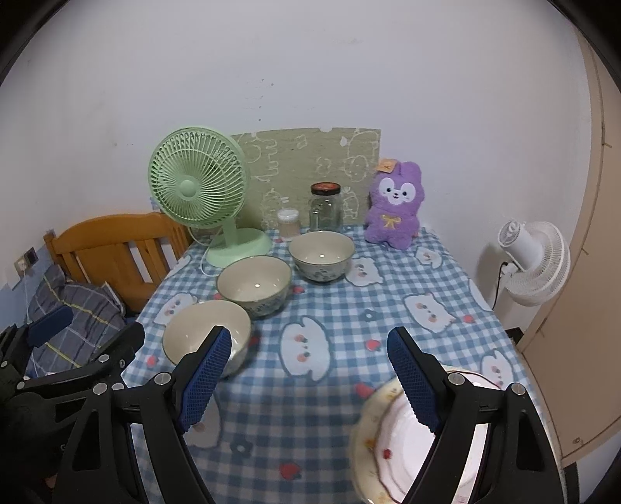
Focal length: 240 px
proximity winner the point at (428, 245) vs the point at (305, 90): The point at (305, 90).
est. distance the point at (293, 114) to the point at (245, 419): 62 cm.
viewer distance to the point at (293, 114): 50 cm.
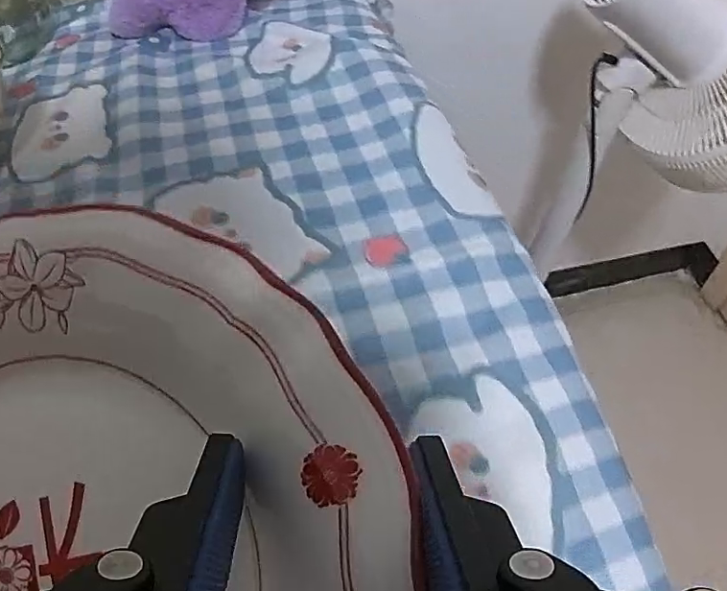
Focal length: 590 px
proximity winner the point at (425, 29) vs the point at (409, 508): The point at (409, 508).
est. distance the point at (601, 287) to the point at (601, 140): 70 cm.
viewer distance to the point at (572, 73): 72 cm.
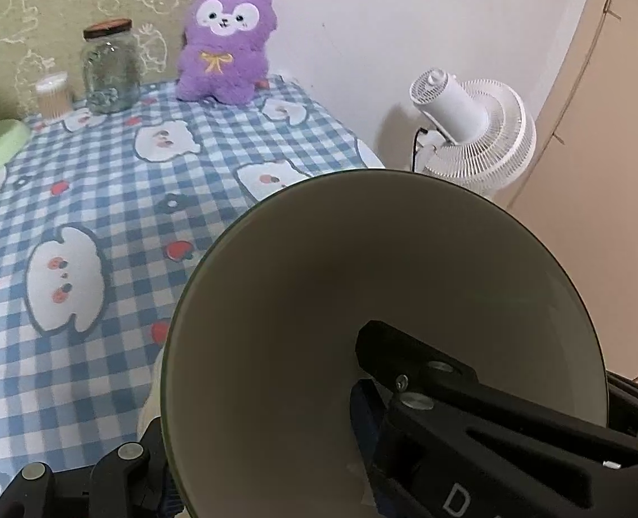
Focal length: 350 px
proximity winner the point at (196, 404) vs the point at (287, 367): The point at (196, 404).
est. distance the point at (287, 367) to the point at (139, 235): 23 cm.
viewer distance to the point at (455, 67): 73 cm.
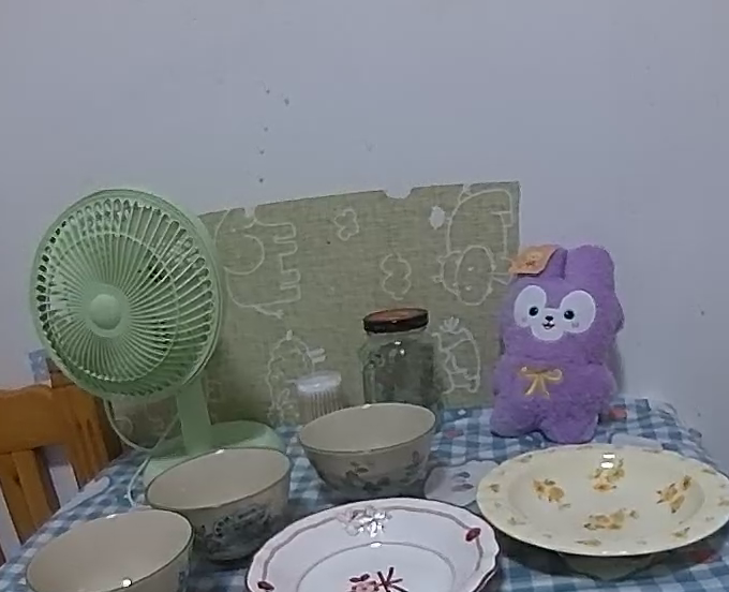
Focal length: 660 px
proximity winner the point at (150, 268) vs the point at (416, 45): The point at (150, 268).
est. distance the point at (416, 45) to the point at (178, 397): 48 cm.
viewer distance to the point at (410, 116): 76 cm.
